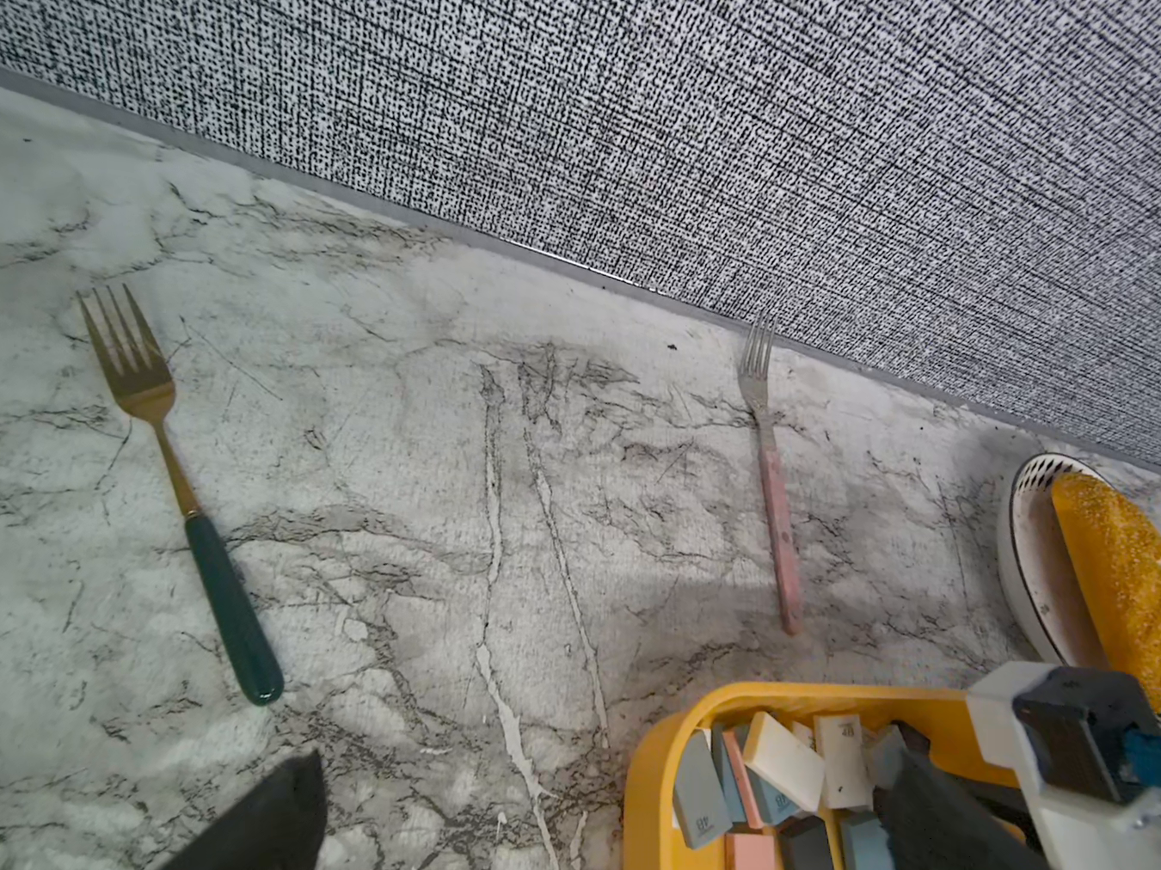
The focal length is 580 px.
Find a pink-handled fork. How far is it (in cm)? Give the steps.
Location: (756, 355)
Endpoints: (751, 326), (786, 632)
Size in the image = √((786 - 751)² + (632 - 326)²) = 308 px
Real size ≈ 20.7 cm
Distance from the camera = focal length × real size / size in the image = 580 × 20.7 / 308 = 39.0 cm
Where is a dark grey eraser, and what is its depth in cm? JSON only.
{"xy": [698, 796], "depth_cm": 27.9}
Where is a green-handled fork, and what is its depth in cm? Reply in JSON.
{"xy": [131, 363], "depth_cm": 26.7}
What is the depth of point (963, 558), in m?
0.444
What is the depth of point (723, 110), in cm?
33.8
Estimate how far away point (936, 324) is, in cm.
47.9
